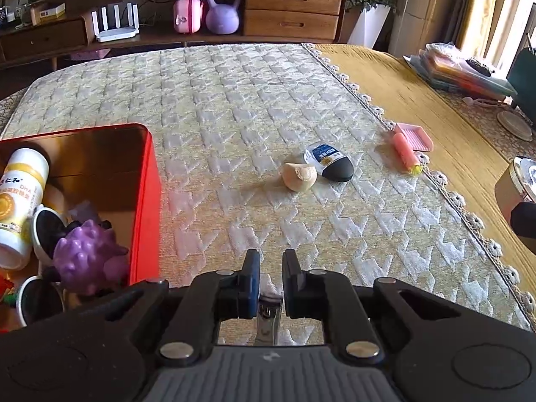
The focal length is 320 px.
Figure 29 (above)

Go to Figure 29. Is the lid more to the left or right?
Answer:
right
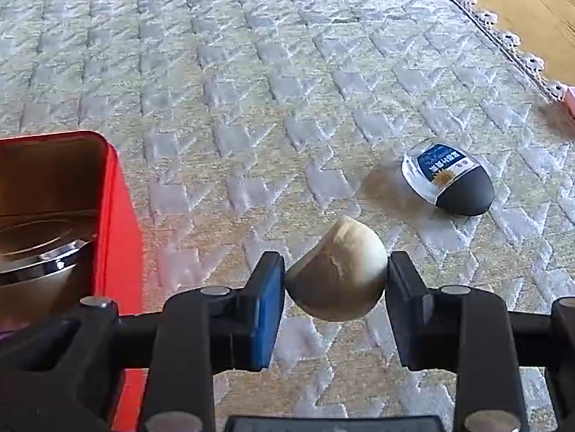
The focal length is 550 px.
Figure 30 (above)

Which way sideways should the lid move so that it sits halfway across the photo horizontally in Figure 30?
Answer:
right
